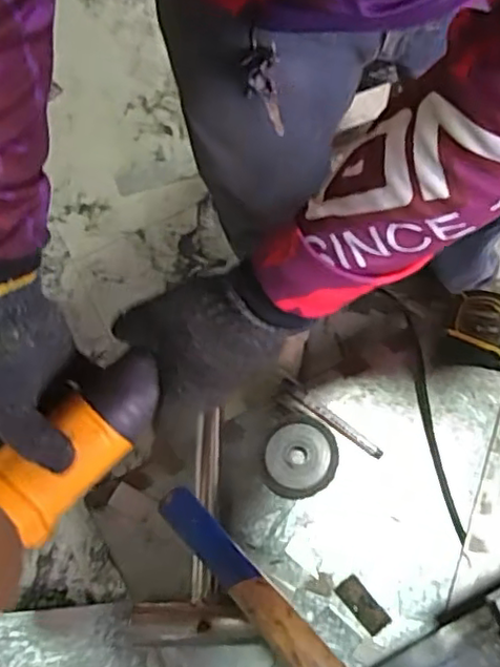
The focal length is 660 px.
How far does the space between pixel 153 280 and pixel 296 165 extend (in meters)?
0.609

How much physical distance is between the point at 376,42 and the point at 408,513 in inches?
15.84

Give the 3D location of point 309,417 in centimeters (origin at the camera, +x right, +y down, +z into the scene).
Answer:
(5.7, 8.1, 61.8)

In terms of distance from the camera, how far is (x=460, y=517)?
1.900 ft

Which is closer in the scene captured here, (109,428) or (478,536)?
(109,428)

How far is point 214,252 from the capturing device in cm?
128.8

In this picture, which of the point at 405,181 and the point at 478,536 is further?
the point at 478,536

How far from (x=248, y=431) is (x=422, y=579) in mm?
212

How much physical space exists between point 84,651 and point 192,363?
80.3cm

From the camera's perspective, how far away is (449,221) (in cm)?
34.6

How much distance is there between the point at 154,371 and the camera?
0.498m

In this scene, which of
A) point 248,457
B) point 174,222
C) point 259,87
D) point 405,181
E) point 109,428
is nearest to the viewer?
point 405,181

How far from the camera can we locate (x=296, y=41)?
1.836 ft

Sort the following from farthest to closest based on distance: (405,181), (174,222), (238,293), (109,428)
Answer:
1. (174,222)
2. (109,428)
3. (238,293)
4. (405,181)

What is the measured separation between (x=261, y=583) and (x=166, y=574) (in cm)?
17.9

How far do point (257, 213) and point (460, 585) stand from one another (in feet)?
1.474

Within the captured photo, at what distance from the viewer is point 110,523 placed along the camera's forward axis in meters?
0.607

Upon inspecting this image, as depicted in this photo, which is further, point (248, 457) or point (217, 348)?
point (248, 457)

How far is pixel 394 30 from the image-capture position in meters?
0.524

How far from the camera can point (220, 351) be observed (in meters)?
0.455

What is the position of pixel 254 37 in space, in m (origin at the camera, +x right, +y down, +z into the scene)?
(0.006, -0.229, 0.542)

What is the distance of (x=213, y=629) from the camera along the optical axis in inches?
21.38

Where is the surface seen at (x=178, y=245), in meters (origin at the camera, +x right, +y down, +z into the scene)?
(-0.134, -0.164, 1.298)
